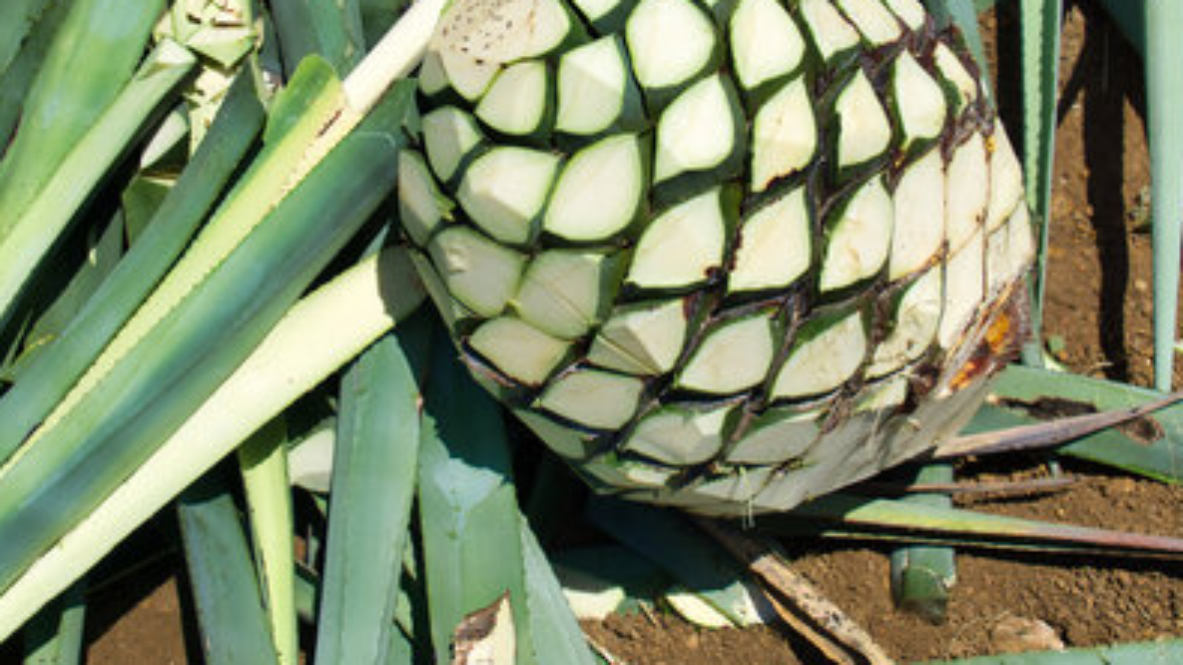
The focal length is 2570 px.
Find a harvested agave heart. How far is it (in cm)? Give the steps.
Position in the image: (711, 208)
Edges: (447, 10), (974, 405)
Span in pixels = sqrt((974 - 447)^2 + (405 - 10)^2) = 659 px
Real span: about 45.8 cm
Distance from the camera = focal length * real span / span in pixels = 2570 * 45.8 / 659 = 178.6 cm
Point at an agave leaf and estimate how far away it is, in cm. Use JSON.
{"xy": [67, 351], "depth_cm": 186.3}
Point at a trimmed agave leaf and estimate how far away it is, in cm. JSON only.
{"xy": [995, 531], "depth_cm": 203.8}
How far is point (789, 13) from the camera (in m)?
1.81
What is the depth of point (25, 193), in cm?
193.7
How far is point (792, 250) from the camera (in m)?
1.77
